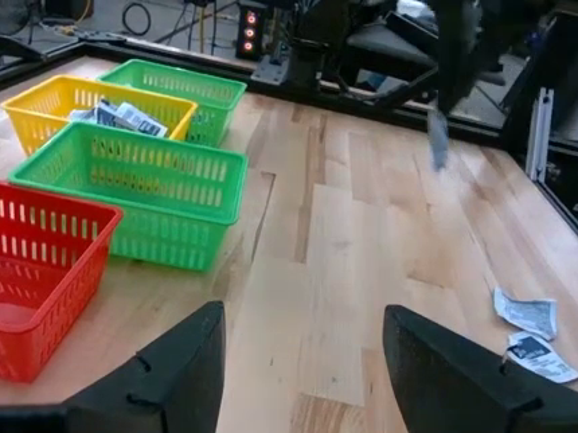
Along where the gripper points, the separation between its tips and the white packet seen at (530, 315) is 24 centimeters.
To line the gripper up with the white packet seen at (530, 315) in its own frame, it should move 22 centimeters right and 13 centimeters down.
